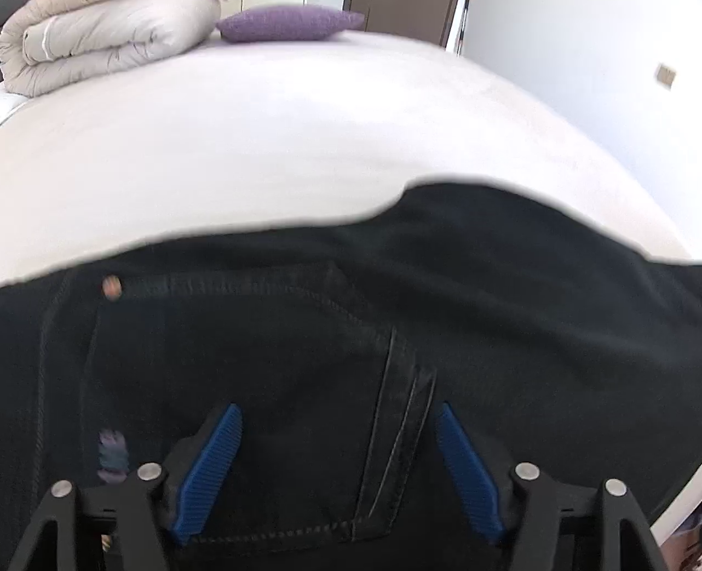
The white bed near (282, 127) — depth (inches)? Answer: 12.0
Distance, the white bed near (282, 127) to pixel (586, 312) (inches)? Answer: 12.0
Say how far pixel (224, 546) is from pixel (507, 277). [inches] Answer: 7.3
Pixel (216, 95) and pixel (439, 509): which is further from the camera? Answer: pixel (216, 95)
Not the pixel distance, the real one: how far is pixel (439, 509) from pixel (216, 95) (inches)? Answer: 18.3
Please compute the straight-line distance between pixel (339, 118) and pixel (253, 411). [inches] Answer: 12.3
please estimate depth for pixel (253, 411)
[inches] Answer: 4.5
